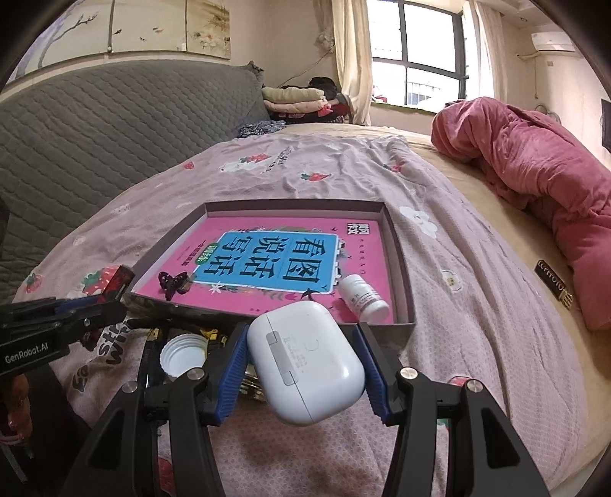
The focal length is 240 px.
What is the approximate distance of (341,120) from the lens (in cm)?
169.2

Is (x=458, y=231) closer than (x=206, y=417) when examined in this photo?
No

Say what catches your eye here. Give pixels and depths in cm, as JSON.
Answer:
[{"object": "bed", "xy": [477, 267], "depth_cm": 24.6}, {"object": "white screw cap", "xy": [183, 353], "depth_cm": 18.1}, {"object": "white earbud case", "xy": [305, 363], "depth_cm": 9.0}]

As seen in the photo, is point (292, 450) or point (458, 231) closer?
point (292, 450)

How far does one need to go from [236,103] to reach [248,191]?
118.3cm

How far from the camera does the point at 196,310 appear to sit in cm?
18.1

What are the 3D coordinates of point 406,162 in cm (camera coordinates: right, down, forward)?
(27.5, -27.9, 53.4)

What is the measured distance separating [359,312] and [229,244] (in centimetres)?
20.9

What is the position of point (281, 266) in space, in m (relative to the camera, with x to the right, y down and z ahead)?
(-0.025, -0.001, 0.264)

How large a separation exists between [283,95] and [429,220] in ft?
5.895

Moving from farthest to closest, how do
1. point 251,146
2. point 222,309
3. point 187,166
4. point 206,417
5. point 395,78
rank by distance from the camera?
point 395,78
point 251,146
point 187,166
point 222,309
point 206,417

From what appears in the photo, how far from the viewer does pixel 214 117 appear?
3.364 feet

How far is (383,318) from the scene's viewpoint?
0.179 meters

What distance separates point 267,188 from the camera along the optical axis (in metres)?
0.481

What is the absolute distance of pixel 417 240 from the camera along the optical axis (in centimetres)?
28.5

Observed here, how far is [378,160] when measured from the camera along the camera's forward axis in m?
0.619

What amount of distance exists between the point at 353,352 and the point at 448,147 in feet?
3.357

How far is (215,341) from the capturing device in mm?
163
